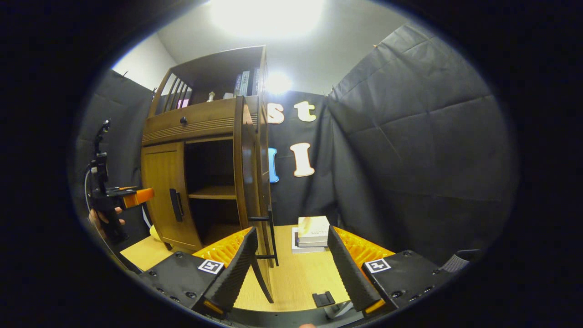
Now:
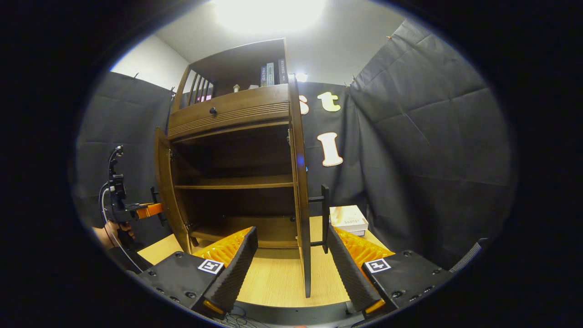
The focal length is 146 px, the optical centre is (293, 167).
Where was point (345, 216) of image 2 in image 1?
[312, 226]
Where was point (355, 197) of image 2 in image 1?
[325, 207]
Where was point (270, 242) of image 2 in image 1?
hidden
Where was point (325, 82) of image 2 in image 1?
[304, 91]
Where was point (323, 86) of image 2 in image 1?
[301, 95]
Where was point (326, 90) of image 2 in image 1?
[303, 100]
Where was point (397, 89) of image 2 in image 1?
[374, 101]
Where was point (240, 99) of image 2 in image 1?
[210, 109]
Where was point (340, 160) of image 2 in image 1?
[312, 171]
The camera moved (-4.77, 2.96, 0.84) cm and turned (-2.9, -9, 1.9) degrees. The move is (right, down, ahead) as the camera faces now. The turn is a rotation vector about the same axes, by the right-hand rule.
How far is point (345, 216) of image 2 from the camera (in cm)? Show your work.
Match in image 1: (312, 226)
Lens distortion: too large to triangulate
Estimated depth ≈ 69.1 cm
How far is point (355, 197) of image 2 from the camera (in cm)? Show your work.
Match in image 1: (325, 207)
Lens distortion: too large to triangulate
Estimated depth ≈ 113.2 cm
